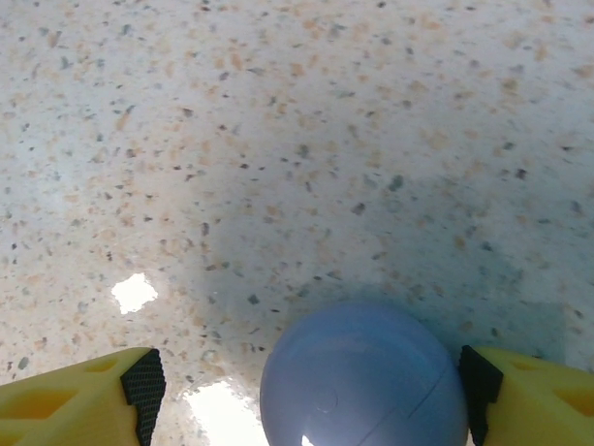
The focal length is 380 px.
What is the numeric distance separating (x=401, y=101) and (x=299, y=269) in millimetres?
53

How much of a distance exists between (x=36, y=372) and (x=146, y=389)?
7.5 cm

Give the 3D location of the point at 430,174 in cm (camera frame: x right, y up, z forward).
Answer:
(3.4, 1.3, 9.7)

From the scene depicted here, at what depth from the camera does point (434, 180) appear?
0.318 feet

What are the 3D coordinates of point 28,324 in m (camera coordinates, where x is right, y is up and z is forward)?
(-0.095, -0.036, 0.134)

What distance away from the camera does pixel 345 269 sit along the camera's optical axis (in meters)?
0.103

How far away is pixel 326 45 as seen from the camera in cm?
10.5

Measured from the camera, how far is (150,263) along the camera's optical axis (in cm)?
12.0

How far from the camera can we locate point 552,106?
3.52 inches

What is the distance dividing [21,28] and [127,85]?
50mm

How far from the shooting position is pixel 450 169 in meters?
0.096

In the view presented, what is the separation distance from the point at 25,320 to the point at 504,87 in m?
0.168

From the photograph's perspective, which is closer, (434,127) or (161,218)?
(434,127)

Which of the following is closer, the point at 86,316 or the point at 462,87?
the point at 462,87

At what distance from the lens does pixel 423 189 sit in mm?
98

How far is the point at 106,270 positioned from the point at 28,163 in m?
0.049

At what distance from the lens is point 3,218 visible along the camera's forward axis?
0.137 m

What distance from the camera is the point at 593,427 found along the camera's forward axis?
5.6 centimetres

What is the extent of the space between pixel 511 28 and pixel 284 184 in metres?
0.069

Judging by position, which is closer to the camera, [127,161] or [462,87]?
[462,87]

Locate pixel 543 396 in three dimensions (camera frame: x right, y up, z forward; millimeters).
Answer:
(43, -30, 64)
